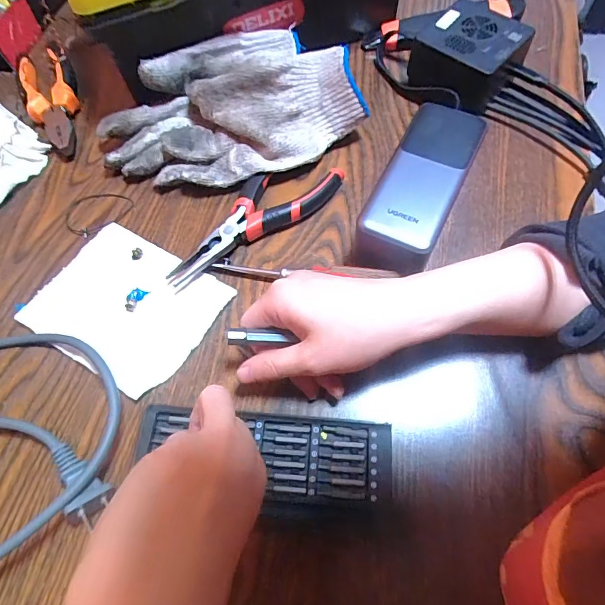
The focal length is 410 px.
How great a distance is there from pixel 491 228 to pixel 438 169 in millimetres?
72

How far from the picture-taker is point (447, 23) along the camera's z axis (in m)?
0.36

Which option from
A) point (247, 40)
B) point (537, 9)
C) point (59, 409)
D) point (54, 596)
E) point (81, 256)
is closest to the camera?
point (54, 596)

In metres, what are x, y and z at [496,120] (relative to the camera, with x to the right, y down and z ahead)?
(0.176, -0.165, 0.375)

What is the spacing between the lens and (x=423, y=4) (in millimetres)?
468

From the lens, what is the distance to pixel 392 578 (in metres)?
0.23

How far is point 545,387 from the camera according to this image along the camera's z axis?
0.891ft

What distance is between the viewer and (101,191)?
1.178 ft

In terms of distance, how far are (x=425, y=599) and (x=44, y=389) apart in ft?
0.89

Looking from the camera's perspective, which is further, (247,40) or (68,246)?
(247,40)

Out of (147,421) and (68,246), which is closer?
(147,421)

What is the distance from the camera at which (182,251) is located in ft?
1.08

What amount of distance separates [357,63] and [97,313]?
0.34 m

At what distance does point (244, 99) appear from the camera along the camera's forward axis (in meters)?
0.34

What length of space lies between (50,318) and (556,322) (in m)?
0.34

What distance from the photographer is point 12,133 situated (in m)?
0.38

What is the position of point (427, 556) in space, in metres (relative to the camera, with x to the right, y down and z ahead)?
(0.071, 0.145, 0.236)

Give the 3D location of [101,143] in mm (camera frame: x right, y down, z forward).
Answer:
(-183, -144, 376)

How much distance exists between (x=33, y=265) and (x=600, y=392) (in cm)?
42.0

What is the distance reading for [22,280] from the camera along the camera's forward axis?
0.32 m

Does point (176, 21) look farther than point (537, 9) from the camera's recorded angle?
No

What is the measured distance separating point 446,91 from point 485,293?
21.8 centimetres

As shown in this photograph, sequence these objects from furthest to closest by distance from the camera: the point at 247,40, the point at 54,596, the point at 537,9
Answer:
the point at 537,9 → the point at 247,40 → the point at 54,596
